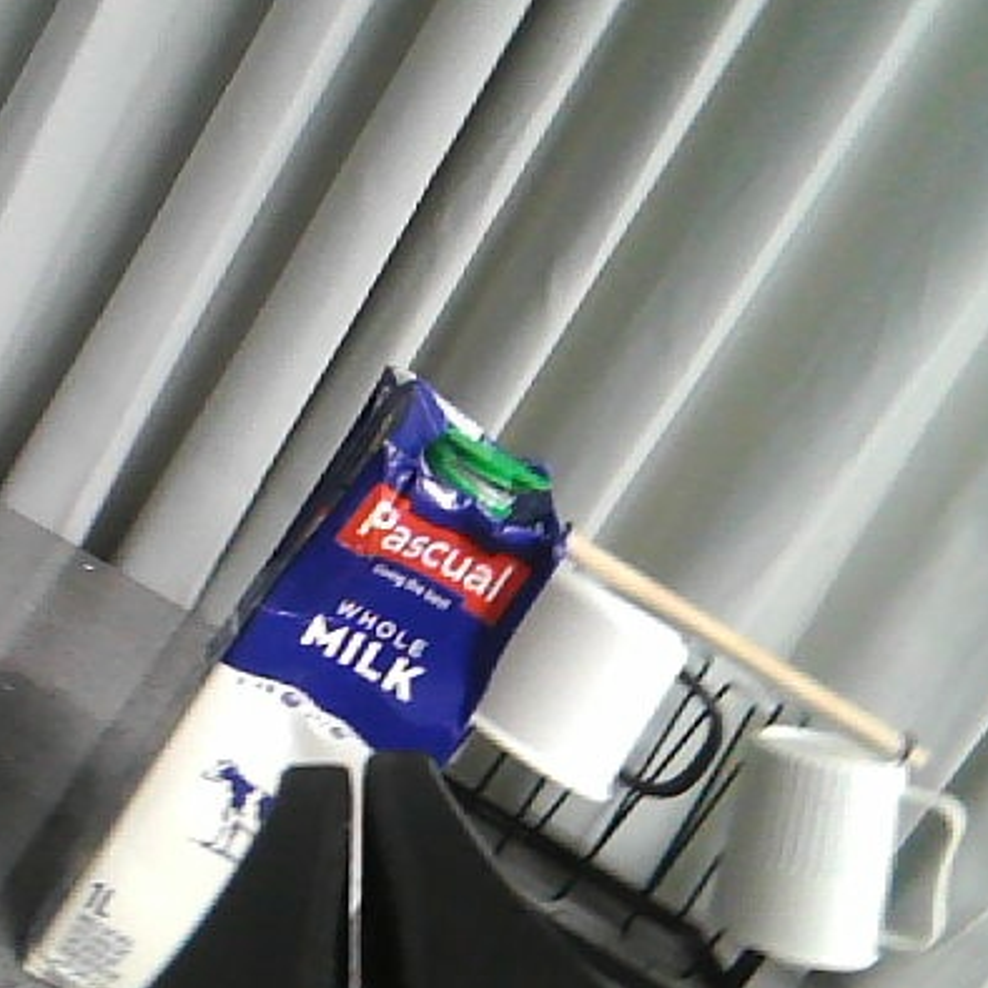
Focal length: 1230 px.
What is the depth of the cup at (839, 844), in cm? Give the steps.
Physical span ≈ 10.7 cm
Opposite edges: (815, 966), (860, 747)
Span in the image = √((860 - 815)² + (966 - 747)²) = 224 px
Distance = focal length · physical span / span in the image = 1230 · 10.7 / 224 = 58.8 cm
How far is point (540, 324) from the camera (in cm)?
78.2
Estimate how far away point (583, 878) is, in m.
0.72
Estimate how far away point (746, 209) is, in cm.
77.7
